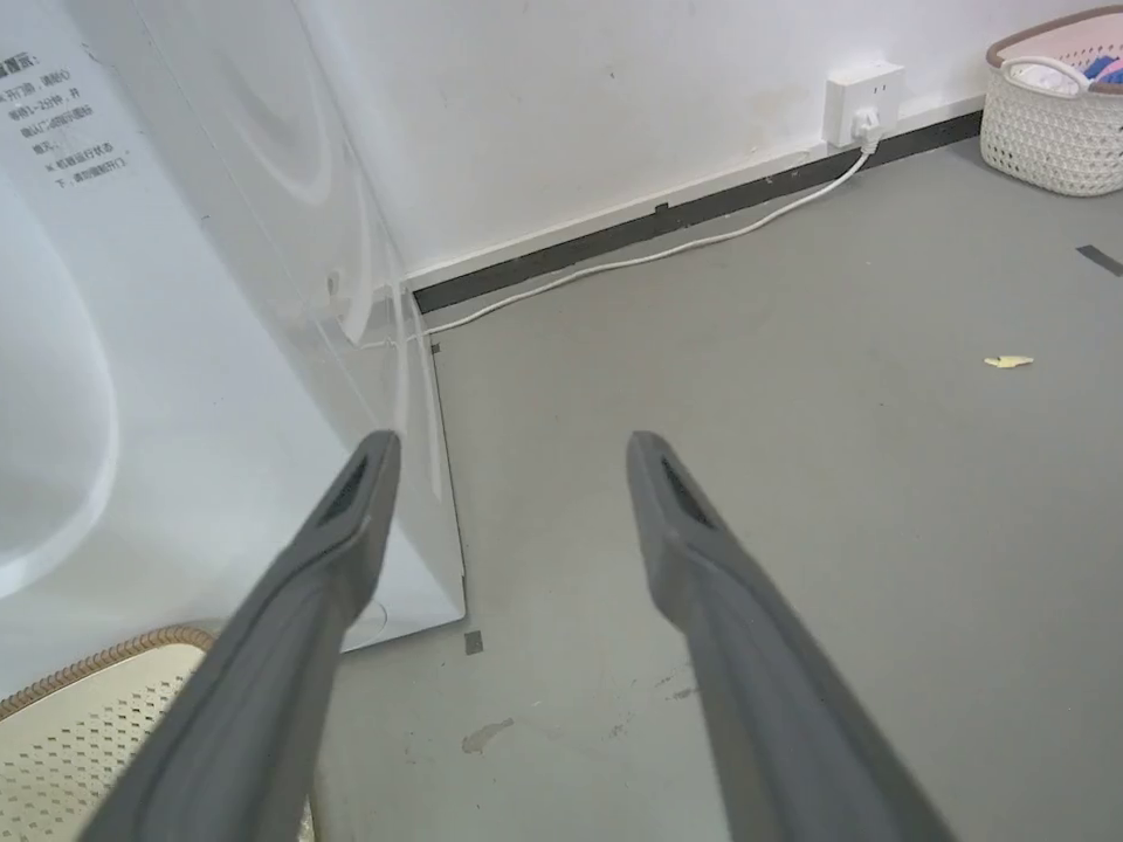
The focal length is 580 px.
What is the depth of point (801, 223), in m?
0.872
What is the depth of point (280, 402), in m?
0.334
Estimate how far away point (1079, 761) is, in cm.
38.8
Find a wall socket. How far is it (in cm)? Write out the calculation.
Position in the image: (867, 85)
Edges: (826, 104), (898, 104)
Apparent size = 898 - 826 = 72 px
Actual size ≈ 10.7 cm
Depth = focal length × actual size / apparent size = 580 × 10.7 / 72 = 86.2 cm
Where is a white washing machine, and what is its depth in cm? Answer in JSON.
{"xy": [71, 173], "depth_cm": 23.7}
